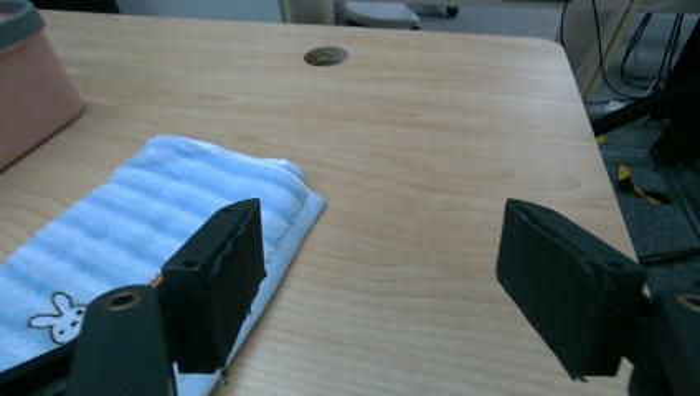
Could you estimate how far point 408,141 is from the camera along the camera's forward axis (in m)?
0.280

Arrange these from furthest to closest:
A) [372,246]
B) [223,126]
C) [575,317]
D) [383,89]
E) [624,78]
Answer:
[624,78] > [383,89] > [223,126] > [372,246] > [575,317]

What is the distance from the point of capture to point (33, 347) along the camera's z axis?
0.532 feet

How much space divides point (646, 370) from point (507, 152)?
223 millimetres

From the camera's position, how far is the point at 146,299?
0.063 m

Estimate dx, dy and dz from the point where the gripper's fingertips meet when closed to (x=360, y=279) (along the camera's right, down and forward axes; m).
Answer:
(-0.003, 0.039, 0.085)

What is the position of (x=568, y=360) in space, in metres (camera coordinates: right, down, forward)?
(0.044, 0.032, 0.071)

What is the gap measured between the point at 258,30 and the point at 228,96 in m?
0.161

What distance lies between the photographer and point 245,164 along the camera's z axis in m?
0.236

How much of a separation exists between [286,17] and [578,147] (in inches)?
53.88

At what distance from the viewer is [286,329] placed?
17.9 cm

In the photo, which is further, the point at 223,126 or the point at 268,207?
the point at 223,126

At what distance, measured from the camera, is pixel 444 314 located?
181mm

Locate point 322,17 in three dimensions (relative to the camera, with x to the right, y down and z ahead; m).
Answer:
(-0.127, -0.865, 1.714)

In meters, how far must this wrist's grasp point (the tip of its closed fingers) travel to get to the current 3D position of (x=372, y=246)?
0.102

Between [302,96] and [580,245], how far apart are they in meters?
0.298

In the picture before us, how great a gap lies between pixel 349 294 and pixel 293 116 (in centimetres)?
17.9

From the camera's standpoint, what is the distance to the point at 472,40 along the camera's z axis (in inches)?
15.87

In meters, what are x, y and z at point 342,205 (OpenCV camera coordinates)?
(-0.004, 0.005, 0.236)

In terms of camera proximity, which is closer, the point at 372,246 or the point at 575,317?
the point at 575,317

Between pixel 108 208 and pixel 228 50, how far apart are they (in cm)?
26.7

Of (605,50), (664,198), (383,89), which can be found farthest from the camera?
(605,50)

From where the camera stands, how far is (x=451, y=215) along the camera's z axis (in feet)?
0.740

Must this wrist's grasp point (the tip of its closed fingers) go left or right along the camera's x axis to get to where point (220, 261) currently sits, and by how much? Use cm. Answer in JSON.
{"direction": "left", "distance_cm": 3.4}

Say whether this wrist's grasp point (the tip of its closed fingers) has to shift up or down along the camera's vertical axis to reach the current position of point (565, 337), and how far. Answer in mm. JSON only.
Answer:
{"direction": "down", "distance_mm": 22}

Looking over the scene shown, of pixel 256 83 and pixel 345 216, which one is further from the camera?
pixel 256 83

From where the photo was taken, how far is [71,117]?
320 mm
